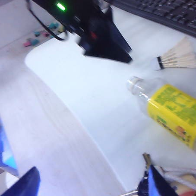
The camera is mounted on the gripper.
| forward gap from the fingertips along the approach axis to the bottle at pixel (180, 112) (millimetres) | 156 |
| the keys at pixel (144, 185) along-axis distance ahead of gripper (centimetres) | 9.4 |
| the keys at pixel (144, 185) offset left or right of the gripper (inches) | right 1.9 |
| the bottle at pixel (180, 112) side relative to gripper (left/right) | right |
